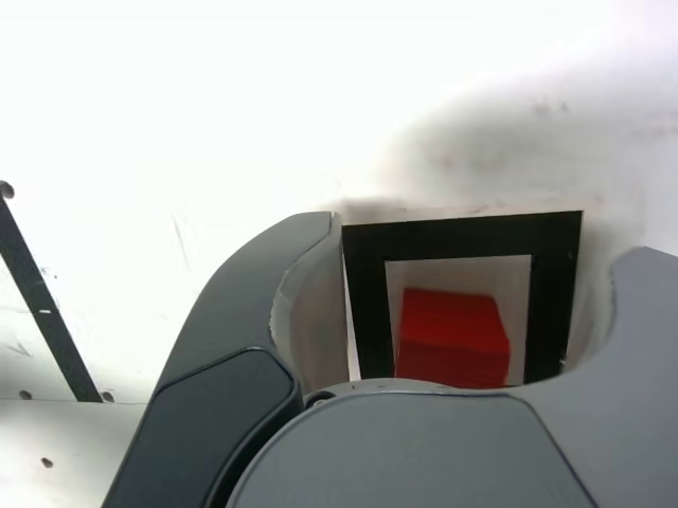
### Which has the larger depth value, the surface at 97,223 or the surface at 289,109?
surface at 97,223

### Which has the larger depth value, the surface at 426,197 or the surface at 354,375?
surface at 354,375

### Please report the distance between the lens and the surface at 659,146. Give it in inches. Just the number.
5.8

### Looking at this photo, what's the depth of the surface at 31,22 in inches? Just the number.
6.6

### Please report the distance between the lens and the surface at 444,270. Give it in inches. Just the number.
7.1

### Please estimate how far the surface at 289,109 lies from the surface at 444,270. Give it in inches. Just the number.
3.7

